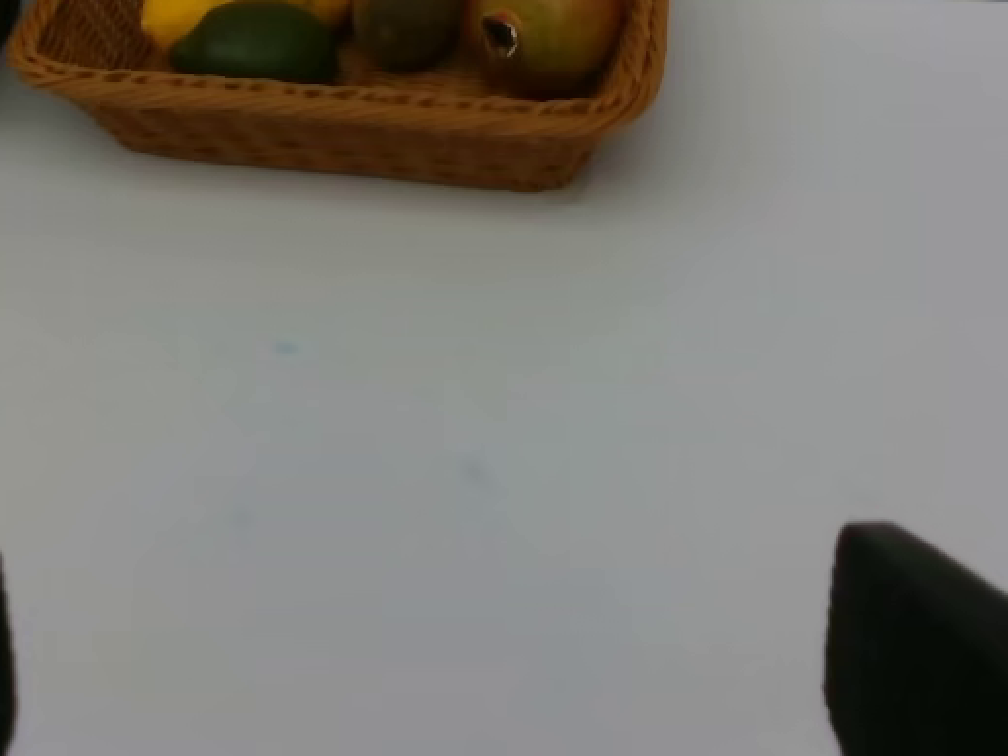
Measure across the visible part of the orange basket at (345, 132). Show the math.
Physical size ≈ 29.7 cm
Edge pixels: (24, 12), (665, 42)
Size in pixels = √((665 - 24)² + (42 - 12)²) = 642 px
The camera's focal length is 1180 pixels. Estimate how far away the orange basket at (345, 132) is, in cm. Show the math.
Distance from the camera = focal length × physical size / size in pixels = 1180 × 29.7 / 642 = 54.6 cm
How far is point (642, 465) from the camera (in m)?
0.45
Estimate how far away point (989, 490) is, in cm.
42.8
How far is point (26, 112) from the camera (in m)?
0.63
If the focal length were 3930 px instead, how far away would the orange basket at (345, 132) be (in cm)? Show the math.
Distance from the camera = focal length × physical size / size in pixels = 3930 × 29.7 / 642 = 181.8 cm
